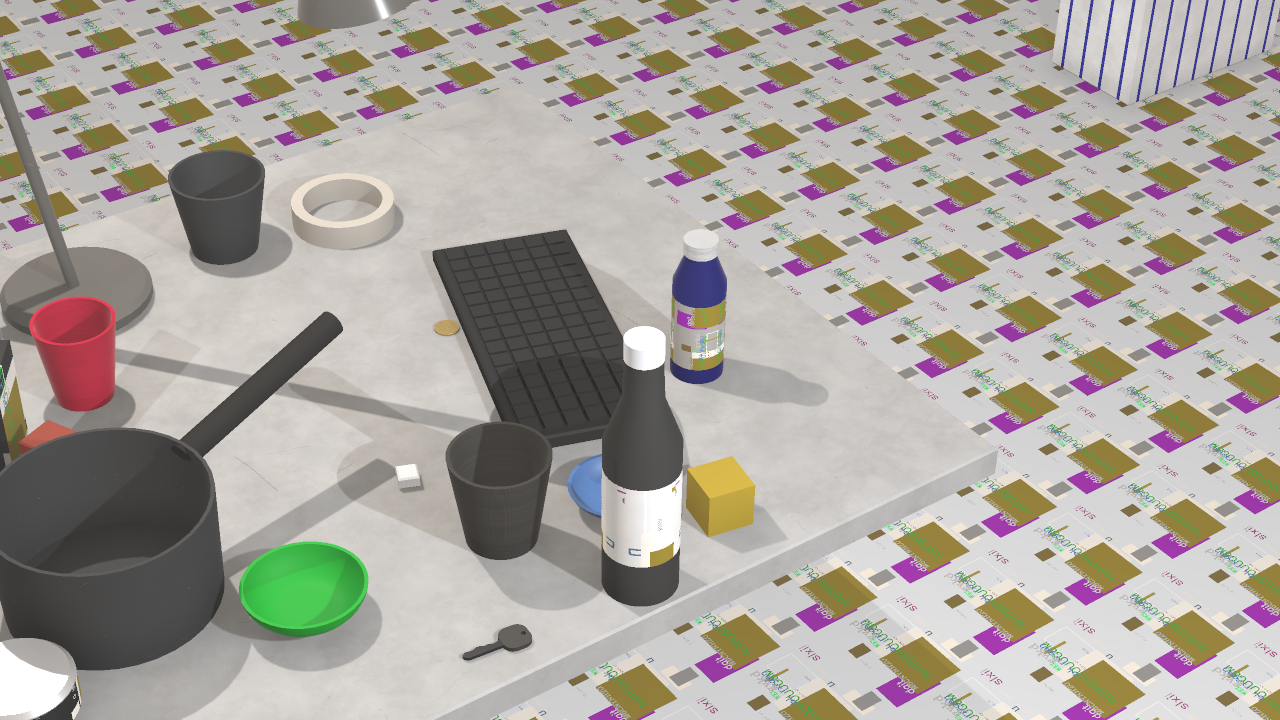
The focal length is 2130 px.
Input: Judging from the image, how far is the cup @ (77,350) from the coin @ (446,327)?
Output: That's roughly 0.3m.
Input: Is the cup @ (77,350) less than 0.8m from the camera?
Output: No.
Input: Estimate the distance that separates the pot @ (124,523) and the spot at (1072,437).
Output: About 1.8m apart.
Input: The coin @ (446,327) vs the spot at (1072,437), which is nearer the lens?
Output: That's the coin @ (446,327).
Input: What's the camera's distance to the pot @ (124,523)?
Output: I'd say 1.7m.
